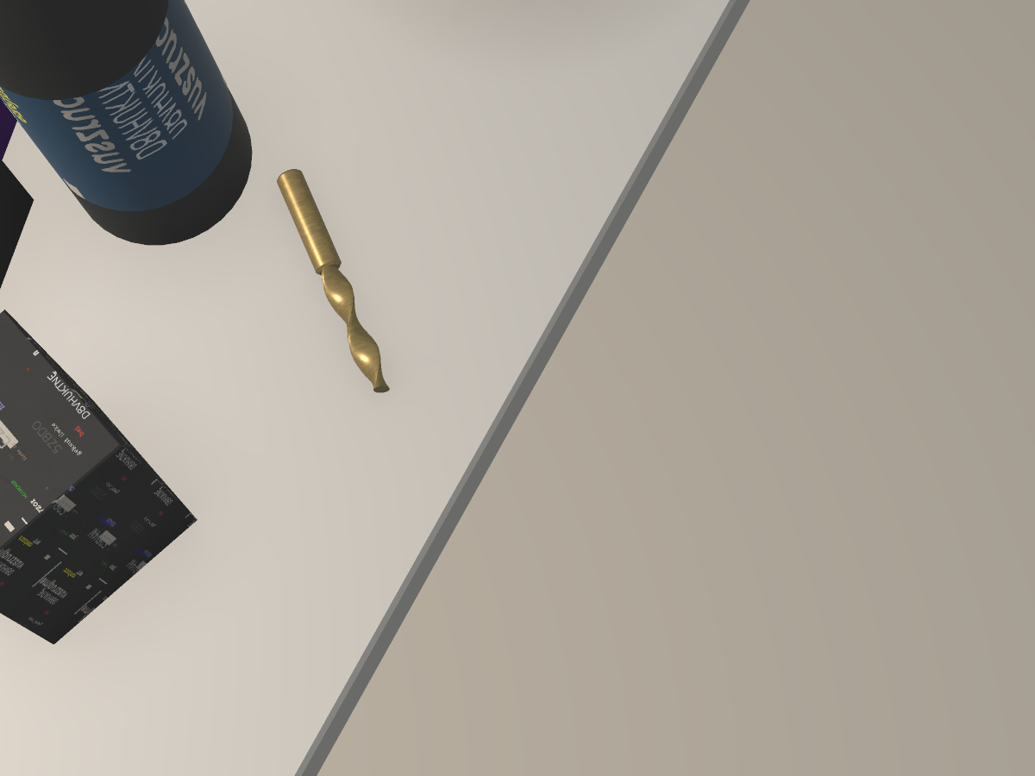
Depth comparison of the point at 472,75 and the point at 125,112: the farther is the point at 472,75.
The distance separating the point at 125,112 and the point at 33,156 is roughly 150 mm.
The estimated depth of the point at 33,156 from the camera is 933 mm.
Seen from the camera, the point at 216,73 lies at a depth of 859 mm.
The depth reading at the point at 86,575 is 842 mm.
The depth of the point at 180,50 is 802 mm.
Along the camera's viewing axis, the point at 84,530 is 805 mm out.
